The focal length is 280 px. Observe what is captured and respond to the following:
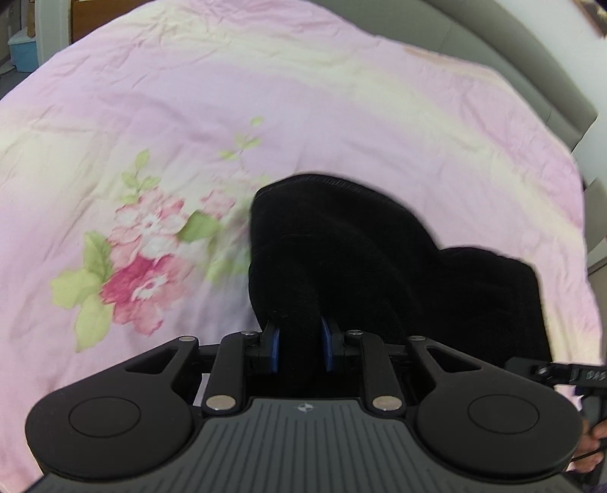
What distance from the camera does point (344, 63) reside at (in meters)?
0.51

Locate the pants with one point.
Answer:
[342, 258]

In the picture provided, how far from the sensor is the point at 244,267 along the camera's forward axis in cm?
23.8

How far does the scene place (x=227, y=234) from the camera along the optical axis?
24.7 centimetres

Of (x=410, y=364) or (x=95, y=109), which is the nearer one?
(x=410, y=364)

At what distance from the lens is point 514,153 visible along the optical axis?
0.67 m

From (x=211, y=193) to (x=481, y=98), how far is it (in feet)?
3.09

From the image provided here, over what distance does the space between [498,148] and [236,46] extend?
2.447ft

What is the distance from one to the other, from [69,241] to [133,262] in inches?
2.53

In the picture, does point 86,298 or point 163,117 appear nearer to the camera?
point 86,298

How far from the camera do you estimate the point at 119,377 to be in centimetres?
6.2

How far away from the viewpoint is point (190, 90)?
1.034 ft

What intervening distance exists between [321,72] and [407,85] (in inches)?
10.28

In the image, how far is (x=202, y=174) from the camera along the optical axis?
26.4cm

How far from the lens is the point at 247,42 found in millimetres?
432

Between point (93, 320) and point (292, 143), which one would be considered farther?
point (292, 143)

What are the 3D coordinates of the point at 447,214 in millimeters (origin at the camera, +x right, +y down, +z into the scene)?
(216, -66, 385)

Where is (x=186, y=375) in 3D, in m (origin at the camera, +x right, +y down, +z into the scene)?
(-0.037, 0.037, 0.078)
